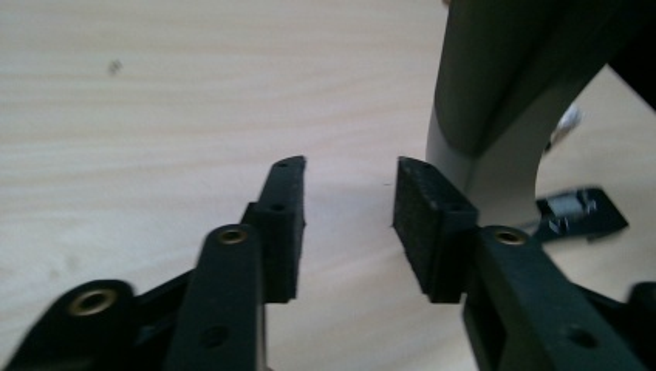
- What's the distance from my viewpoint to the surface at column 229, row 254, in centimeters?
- 6.8 cm
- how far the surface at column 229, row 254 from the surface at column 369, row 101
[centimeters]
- 26.8 cm
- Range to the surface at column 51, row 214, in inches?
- 7.1 in
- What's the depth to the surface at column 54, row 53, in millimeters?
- 233 mm
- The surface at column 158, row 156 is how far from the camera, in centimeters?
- 21.7 cm
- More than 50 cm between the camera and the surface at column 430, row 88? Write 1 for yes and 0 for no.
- 0
